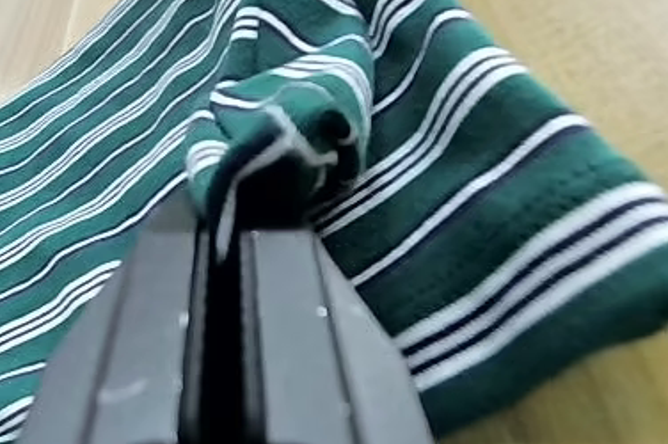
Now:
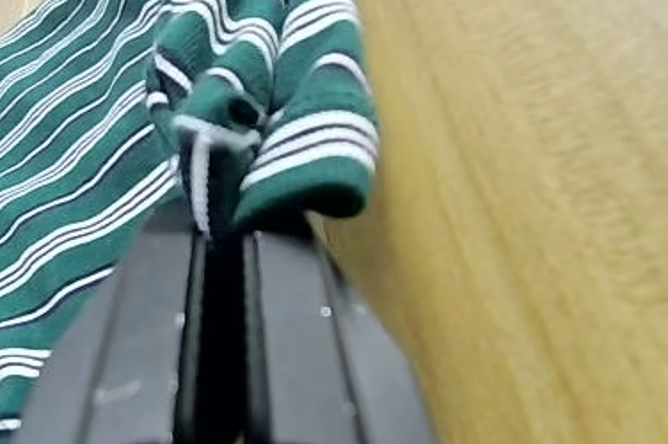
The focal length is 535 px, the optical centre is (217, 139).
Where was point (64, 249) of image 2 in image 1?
hidden
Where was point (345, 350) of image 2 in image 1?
on the gripper
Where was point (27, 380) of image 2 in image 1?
out of view
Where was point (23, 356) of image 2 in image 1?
out of view
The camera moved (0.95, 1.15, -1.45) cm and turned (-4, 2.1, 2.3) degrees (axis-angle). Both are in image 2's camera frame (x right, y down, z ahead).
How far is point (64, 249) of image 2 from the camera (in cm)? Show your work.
Same point in image 1: hidden, so can't triangulate
Depth ~ 15.7 cm
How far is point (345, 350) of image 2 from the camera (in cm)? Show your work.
Same point in image 1: it moves with the camera, so can't triangulate
Depth ~ 6.1 cm
